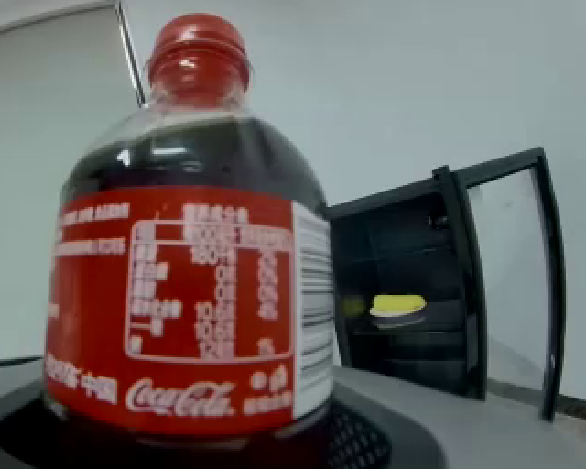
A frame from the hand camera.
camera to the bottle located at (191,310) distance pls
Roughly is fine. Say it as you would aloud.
fifty-six millimetres

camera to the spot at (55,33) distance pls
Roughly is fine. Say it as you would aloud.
nine hundred three millimetres

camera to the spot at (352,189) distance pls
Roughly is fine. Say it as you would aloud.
one thousand four hundred fifty-two millimetres

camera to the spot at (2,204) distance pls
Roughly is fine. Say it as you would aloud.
seven hundred forty-eight millimetres

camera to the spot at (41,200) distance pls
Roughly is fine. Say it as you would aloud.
eight hundred forty-six millimetres

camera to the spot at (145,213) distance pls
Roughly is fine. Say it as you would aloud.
fifty-six millimetres

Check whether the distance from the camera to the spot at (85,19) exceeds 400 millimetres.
yes

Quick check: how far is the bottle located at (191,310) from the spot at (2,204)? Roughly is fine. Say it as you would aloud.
one thousand three hundred eighty-three millimetres

